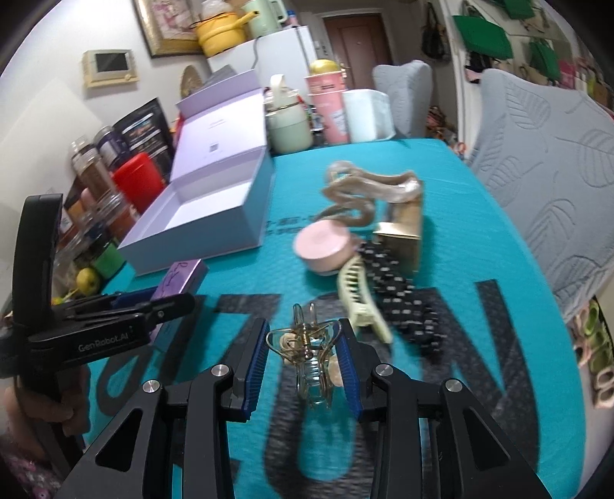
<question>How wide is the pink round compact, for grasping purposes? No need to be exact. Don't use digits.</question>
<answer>five centimetres</answer>
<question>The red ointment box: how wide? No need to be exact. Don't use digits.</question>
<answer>can't see any red ointment box</answer>
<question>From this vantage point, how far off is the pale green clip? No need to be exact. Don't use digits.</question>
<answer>seventeen centimetres</answer>
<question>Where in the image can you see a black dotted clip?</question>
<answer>403,299</answer>
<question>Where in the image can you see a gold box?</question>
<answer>403,234</answer>
